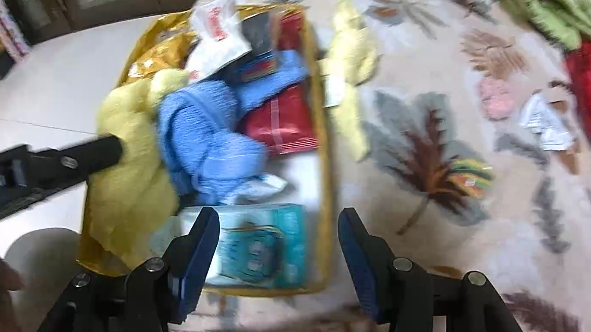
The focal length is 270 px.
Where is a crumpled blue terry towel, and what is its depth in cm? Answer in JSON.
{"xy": [207, 141], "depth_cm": 17.9}
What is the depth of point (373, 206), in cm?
20.0
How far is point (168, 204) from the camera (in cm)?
16.6
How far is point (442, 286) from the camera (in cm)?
6.6
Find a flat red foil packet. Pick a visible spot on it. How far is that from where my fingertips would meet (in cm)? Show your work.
Where the fingertips would meet: pixel (280, 217), depth: about 12.9 cm
Flat red foil packet: pixel (281, 123), depth: about 21.2 cm
Forward = object depth - fingertip depth = 21.2 - 12.9 = 8.3 cm
Right of the fingertips: about 0.1 cm
Down from the fingertips: about -5.3 cm
Distance = sqrt(forward^2 + right^2 + down^2) = sqrt(8.3^2 + 0.1^2 + (-5.3)^2) = 9.8 cm
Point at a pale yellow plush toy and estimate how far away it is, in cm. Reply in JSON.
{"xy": [350, 59], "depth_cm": 23.8}
